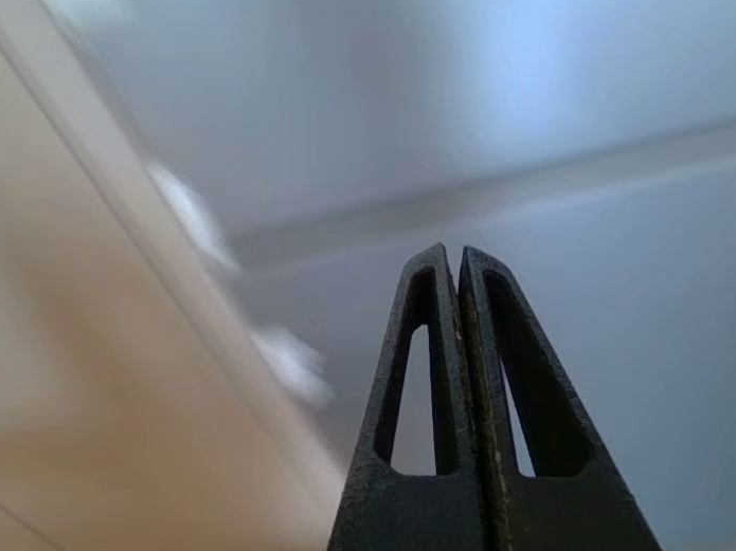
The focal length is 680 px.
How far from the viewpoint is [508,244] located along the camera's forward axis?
54.1 cm

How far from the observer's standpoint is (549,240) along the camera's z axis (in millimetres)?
541

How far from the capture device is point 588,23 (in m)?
0.50

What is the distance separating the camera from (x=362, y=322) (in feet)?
1.95

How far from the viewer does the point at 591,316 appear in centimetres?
59.7

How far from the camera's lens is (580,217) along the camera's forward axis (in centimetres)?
53.0

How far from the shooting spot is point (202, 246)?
645mm
